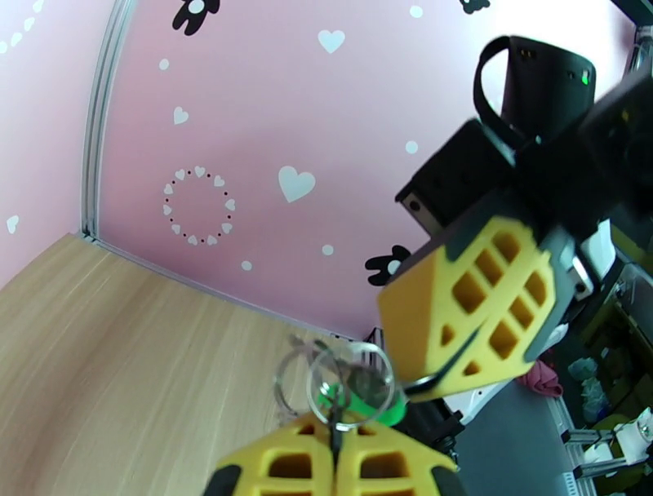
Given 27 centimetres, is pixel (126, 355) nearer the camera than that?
no

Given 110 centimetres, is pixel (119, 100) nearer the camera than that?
yes

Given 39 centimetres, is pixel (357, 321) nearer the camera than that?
no

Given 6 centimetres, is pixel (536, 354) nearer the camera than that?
no

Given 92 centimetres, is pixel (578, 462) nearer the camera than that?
yes

